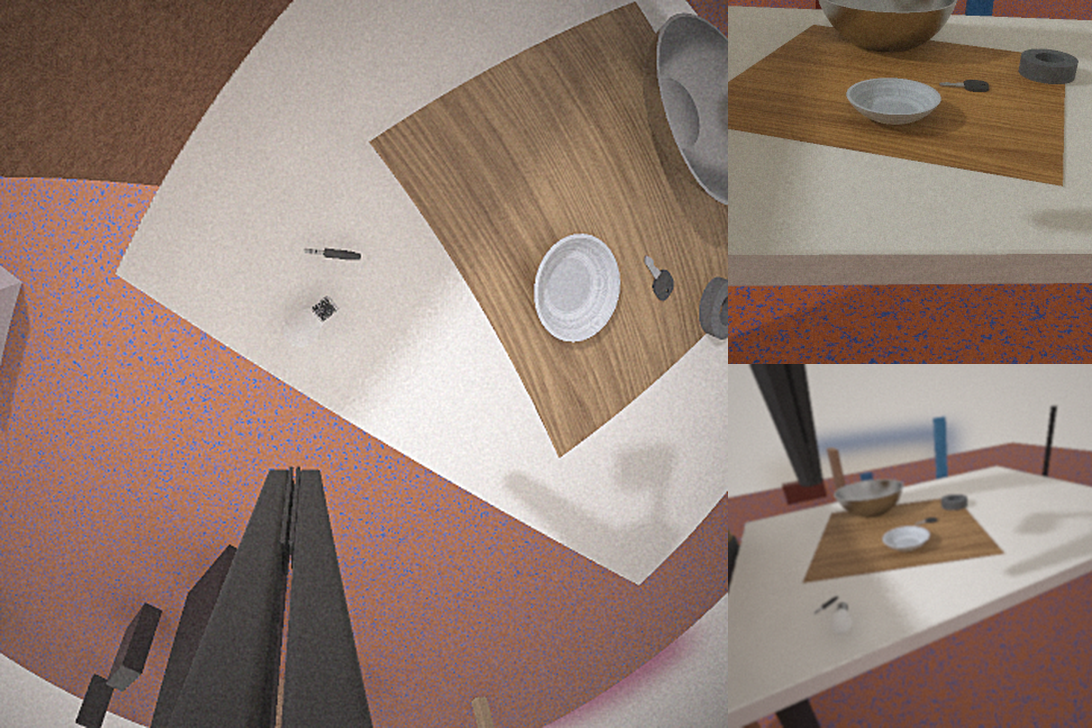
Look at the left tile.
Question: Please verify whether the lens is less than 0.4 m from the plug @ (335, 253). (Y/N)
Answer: Y

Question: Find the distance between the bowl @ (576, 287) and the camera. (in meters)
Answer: 0.295

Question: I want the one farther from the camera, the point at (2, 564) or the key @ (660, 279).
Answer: point at (2, 564)

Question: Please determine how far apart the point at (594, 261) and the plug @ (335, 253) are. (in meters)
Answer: 0.207

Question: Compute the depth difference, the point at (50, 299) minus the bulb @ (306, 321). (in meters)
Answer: 0.719

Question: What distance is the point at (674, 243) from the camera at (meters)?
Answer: 0.291

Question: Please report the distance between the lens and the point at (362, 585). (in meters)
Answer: 1.529

